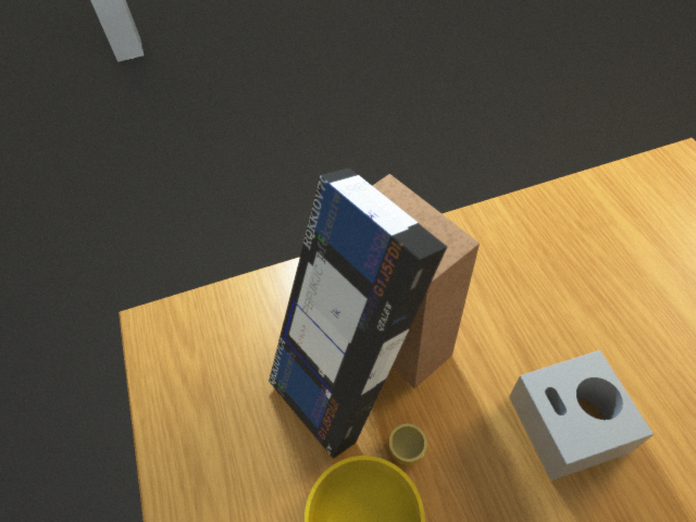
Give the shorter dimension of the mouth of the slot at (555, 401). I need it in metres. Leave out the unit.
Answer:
0.010
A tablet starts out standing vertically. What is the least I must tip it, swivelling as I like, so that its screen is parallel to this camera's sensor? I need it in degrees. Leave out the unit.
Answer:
55
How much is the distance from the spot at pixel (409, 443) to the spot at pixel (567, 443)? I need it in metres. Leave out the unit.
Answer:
0.125
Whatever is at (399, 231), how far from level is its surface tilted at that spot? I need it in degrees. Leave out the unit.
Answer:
22
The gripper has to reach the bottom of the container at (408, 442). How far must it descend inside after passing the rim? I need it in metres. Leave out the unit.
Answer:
0.011
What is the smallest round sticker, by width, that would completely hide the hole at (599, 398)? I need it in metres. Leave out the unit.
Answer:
0.035
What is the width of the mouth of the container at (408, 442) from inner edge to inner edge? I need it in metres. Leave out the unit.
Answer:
0.027
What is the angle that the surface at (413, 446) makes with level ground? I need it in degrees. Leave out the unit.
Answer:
0
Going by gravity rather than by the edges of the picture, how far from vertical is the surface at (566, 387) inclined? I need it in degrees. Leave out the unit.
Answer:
90
